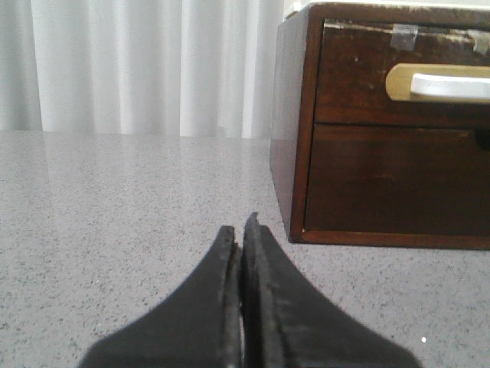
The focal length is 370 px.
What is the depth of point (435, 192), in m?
0.340
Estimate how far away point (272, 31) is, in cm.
70.6
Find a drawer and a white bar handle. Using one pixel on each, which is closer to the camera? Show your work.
Drawer: at (388, 179), depth ≈ 33.6 cm
White bar handle: at (463, 88), depth ≈ 28.0 cm
Comparison: 28.0 < 33.6
Closer: white bar handle
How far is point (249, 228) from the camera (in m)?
0.114
